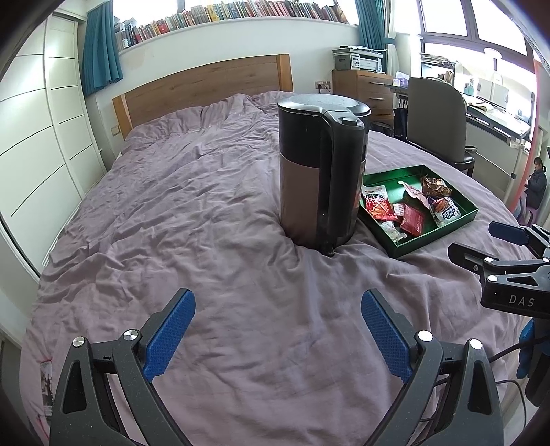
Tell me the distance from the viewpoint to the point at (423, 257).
roughly 281 mm
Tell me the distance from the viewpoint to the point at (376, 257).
roughly 294 mm
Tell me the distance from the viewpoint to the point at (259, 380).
roughly 194 mm
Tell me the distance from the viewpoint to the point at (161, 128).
roughly 1124 mm
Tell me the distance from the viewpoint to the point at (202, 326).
roughly 250 mm
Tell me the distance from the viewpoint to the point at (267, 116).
roughly 1067 mm
